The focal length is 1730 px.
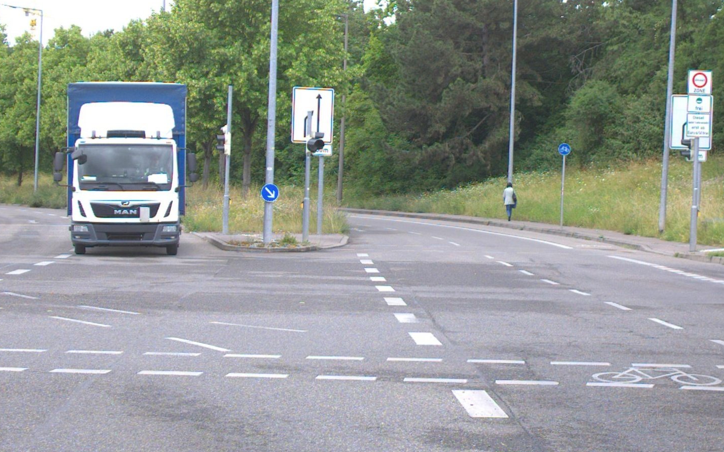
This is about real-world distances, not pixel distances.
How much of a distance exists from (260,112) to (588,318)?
4078 centimetres

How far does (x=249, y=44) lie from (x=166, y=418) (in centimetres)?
4892

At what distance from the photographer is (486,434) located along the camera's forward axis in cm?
1056

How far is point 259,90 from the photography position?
191 feet

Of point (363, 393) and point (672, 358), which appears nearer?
point (363, 393)

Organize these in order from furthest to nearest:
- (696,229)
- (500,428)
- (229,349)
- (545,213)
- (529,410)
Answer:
(545,213) > (696,229) > (229,349) > (529,410) > (500,428)

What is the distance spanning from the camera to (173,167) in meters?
37.3

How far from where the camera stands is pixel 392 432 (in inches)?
413

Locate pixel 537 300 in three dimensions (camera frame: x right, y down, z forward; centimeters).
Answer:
(244, 103, 2409)

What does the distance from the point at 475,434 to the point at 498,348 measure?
5932 mm

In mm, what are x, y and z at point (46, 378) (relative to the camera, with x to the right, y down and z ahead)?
(-2401, 1153, 13148)

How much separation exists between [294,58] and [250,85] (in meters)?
2.21

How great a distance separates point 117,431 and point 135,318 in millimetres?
9378

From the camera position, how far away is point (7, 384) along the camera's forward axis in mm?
12642

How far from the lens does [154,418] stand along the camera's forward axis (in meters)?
10.9

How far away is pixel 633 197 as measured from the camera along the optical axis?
226 ft

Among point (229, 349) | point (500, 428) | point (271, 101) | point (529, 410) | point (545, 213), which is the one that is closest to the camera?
point (500, 428)

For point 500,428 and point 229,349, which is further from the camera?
point 229,349

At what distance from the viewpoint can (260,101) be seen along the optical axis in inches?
2308

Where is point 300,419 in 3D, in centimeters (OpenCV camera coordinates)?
(-40, 124, 1114)

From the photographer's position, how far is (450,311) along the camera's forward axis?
852 inches

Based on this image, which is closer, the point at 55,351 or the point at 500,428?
the point at 500,428

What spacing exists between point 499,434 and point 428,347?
595 cm
